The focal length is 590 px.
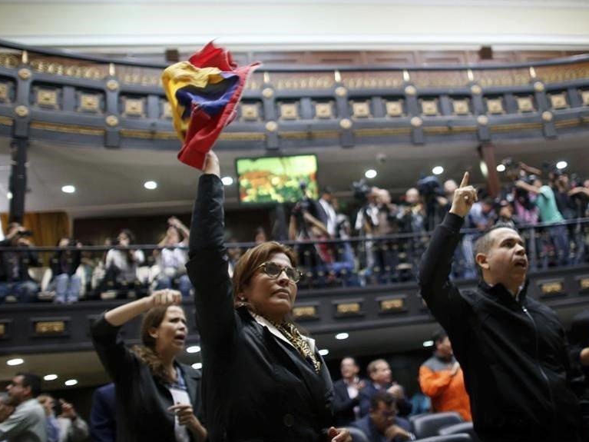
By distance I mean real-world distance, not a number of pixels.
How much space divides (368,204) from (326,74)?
3811 mm

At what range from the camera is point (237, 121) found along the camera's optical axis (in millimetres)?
10089

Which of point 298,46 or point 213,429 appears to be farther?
point 298,46

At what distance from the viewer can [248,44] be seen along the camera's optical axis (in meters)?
12.6

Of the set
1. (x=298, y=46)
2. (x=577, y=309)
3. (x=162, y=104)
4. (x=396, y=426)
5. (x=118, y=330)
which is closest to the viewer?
(x=118, y=330)

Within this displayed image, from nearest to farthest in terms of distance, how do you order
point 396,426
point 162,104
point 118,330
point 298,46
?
point 118,330 < point 396,426 < point 162,104 < point 298,46

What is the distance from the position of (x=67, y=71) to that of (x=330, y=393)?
9398 millimetres

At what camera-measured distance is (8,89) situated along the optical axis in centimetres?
926

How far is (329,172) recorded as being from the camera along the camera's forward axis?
1129cm

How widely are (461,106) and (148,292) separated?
21.7 feet

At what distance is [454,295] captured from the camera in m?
2.09

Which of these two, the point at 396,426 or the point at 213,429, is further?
the point at 396,426

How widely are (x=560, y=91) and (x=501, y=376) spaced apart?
1013 centimetres

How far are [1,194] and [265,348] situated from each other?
11.2 m

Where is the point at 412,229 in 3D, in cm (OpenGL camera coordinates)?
(165, -12, -807)

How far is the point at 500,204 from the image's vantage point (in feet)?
26.0

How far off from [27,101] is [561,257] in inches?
319

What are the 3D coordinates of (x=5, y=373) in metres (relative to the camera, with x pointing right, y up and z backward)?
(-3.37, -1.80, -7.31)

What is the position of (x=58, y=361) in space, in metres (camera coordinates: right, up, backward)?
(-2.75, -1.66, -7.24)

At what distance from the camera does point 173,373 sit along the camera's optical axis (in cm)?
254

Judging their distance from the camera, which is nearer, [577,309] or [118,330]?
[118,330]

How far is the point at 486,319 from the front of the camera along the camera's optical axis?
6.84 ft

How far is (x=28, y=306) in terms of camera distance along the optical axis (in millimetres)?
6660
